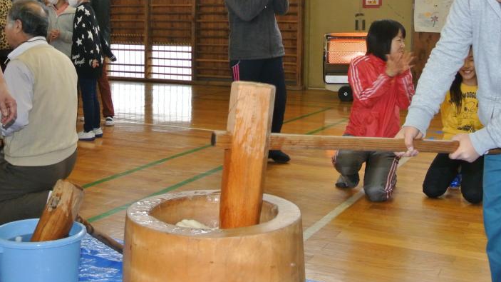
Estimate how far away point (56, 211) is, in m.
2.258
